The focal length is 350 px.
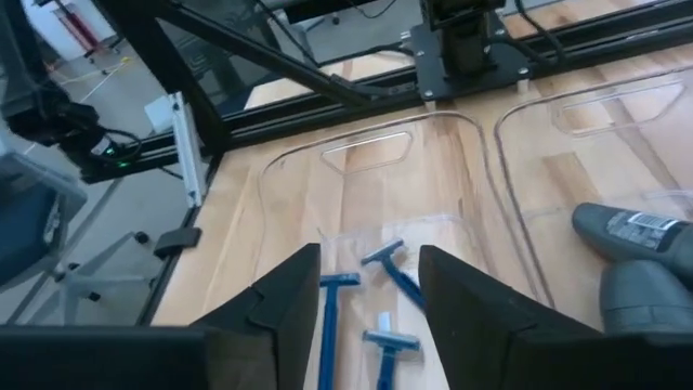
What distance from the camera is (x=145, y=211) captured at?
201.5 centimetres

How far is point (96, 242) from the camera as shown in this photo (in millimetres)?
1956

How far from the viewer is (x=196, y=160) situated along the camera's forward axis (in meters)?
0.47

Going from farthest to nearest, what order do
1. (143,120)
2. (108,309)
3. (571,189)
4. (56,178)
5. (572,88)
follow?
1. (143,120)
2. (108,309)
3. (56,178)
4. (572,88)
5. (571,189)

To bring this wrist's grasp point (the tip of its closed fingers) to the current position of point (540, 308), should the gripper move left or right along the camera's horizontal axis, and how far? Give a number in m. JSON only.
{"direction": "right", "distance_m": 0.026}

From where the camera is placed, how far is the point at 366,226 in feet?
1.14

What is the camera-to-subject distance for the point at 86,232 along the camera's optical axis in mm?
2068

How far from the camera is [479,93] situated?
0.43 meters

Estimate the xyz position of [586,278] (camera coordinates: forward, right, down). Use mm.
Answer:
(250, 174, 59)

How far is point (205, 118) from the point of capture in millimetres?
491

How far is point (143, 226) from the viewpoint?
6.293ft

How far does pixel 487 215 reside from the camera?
31.2 centimetres

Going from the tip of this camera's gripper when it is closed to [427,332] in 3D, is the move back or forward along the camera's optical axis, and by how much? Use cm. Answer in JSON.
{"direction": "forward", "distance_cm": 15.0}

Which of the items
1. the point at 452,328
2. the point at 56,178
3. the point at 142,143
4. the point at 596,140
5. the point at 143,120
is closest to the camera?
the point at 452,328

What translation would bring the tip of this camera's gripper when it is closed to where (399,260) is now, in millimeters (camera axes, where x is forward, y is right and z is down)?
(200, 38, 37)

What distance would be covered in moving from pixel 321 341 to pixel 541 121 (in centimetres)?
31.2

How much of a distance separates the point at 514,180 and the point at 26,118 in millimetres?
644

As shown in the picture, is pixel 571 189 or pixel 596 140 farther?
pixel 596 140

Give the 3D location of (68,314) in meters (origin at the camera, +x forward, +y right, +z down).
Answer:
(1.499, -1.185, 0.505)

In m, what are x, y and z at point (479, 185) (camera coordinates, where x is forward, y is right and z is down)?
(0.338, 0.130, -0.011)

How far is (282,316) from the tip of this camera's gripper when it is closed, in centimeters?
5.1

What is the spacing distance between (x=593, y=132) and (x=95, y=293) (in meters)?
1.98

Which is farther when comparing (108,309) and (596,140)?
(108,309)

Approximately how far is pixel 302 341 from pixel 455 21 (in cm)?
40.2

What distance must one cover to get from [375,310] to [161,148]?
19.21 inches

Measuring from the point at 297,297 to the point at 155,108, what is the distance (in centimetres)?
133.7
